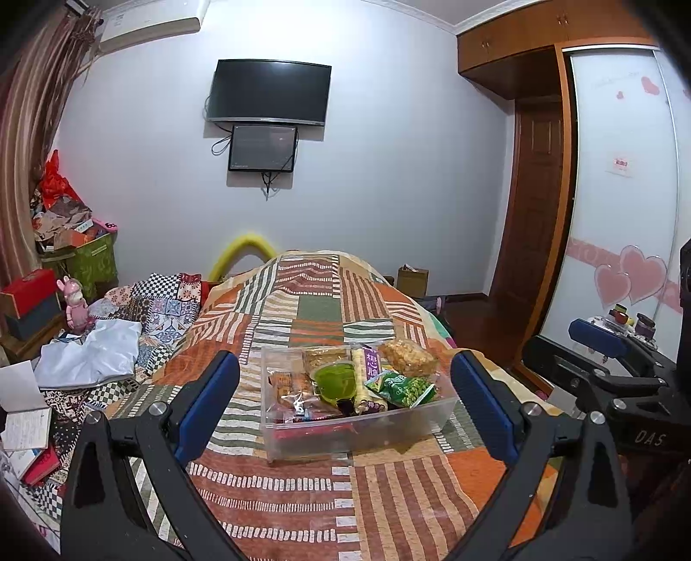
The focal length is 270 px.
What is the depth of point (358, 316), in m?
0.658
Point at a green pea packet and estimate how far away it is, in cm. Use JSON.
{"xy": [402, 389], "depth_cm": 28.8}
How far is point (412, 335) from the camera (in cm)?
63.1
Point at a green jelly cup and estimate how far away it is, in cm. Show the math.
Position in the image: (335, 380)
Edge pixels: (315, 391), (355, 376)
Size in the image = sqrt((355 - 315)**2 + (391 - 376)**2) = 43 px
Actual size ~ 5.0 cm
Distance = focal length * actual size / size in the image = 270 * 5.0 / 43 = 31.4 cm
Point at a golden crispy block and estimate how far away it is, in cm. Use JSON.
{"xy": [408, 356], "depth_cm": 34.2}
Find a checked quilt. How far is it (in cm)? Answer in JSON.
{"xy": [164, 304], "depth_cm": 88.0}
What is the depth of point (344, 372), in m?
0.297
